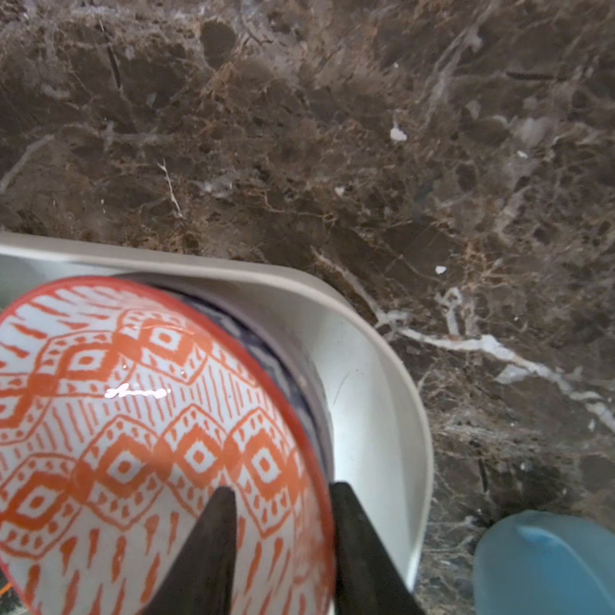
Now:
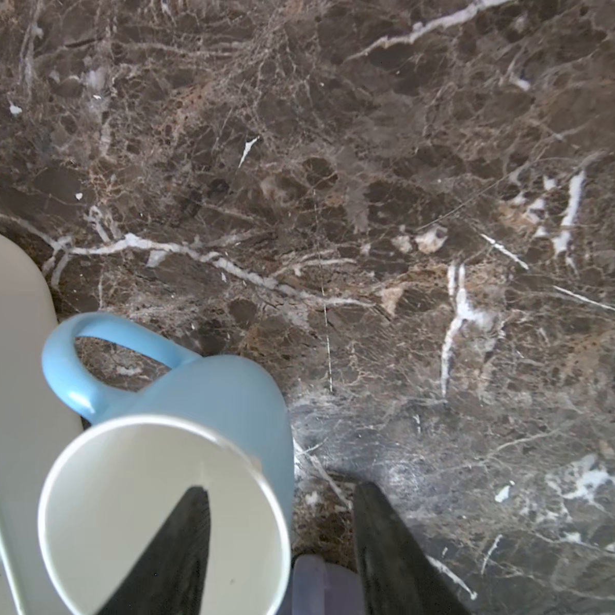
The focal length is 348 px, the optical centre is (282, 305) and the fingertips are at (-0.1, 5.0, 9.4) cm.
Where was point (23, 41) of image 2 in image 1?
[448, 47]
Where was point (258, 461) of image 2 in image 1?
out of view
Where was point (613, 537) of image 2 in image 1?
out of view
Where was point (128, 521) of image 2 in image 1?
out of view
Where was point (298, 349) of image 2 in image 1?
out of view
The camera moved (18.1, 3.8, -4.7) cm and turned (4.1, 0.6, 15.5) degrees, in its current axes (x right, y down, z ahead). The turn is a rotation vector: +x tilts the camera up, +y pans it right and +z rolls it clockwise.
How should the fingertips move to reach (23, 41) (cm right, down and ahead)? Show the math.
Same point in image 1: (448, 47)
Lens distortion: small
With the camera's turn undone = (448, 47) rotated by (-4.1, -0.6, -15.5) degrees = (368, 53)
Shift in x = 368 - 23 = 345 px
Pixels from centre = 368 - 282 = 86 px
Depth = (focal length · move right - pixels from centre · move ahead) / shift = (348 · 18.1 - 86 · (-4.7)) / 345 = (6298.8 - (-404.2)) / 345 = 6703 / 345 = 19.4 cm
Right of the camera ≈ -14.5 cm
Down from the camera ≈ -13.9 cm
From the fingertips = (right, down, depth) - fingertips = (-14.5, -13.9, 19.4) - (-0.1, 5.0, 9.4) = (-14.4, -18.9, 10.0) cm
Between the fingers? no
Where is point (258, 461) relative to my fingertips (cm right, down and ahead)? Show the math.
Same point in image 1: out of view, so can't triangulate
Depth ≈ 10.4 cm
Right of the camera ≈ -0.7 cm
Down from the camera ≈ 4.4 cm
From the fingertips = (right, down, depth) - fingertips = (-0.7, 4.4, 10.4) - (-0.1, 5.0, 9.4) = (-0.6, -0.6, 1.0) cm
Between the fingers? maybe
